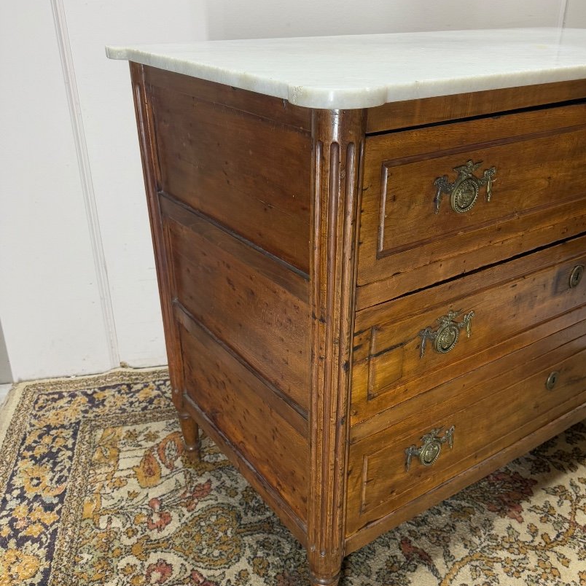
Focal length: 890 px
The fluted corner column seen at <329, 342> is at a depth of 127 cm.
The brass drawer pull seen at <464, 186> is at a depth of 133 cm.
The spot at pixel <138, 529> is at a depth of 180 cm.
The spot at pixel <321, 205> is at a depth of 120 cm.
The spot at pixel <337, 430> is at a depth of 134 cm.
